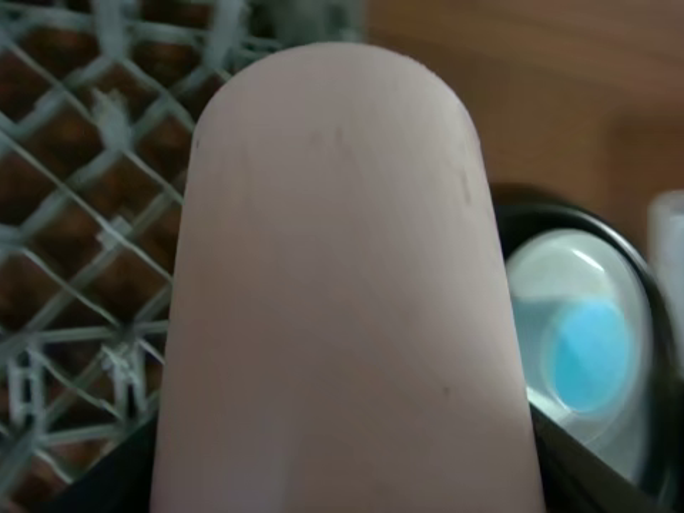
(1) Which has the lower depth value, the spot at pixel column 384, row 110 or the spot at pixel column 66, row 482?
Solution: the spot at pixel column 66, row 482
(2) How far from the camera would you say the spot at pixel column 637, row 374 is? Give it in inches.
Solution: approximately 17.5 inches
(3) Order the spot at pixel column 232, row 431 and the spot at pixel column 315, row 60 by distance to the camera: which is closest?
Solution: the spot at pixel column 232, row 431
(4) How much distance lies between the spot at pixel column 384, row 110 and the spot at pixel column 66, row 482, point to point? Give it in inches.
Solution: approximately 3.1 inches
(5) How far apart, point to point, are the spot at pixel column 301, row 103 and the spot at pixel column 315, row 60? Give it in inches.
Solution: approximately 0.5 inches
